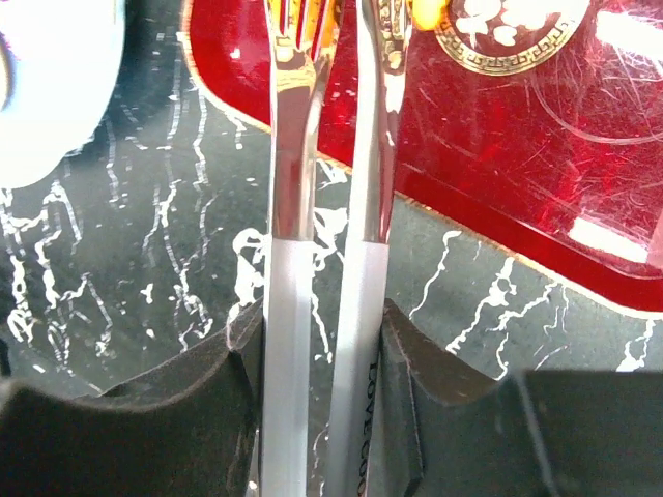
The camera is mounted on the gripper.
**What distance separates the spot at pixel (557, 226) from the camera?
[A] 0.72 m
[B] 0.36 m
[C] 0.18 m
[D] 1.44 m**
[C] 0.18 m

**Checking: how far is the spot at pixel (89, 170) from my camera right now?
[A] 0.29 m
[B] 0.42 m
[C] 0.19 m**
[A] 0.29 m

**ok so the spot at pixel (369, 403) and the spot at pixel (195, 382), which one is further away from the camera in this shot
[A] the spot at pixel (369, 403)
[B] the spot at pixel (195, 382)**
[A] the spot at pixel (369, 403)

**what is distance between the spot at pixel (542, 318) and the spot at pixel (476, 358)
[A] 0.02 m
[B] 0.04 m**
[B] 0.04 m

**Compared with the spot at pixel (57, 276), is the spot at pixel (476, 358) farther from the camera?
[A] Yes
[B] No**
[B] No

